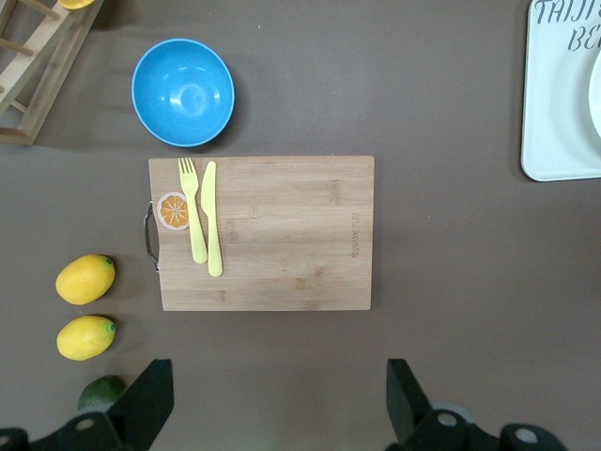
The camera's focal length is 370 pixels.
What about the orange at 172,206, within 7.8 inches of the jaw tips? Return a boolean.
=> false
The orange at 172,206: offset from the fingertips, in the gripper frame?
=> left 7.2 inches, up 2.5 inches and forward 14.9 inches
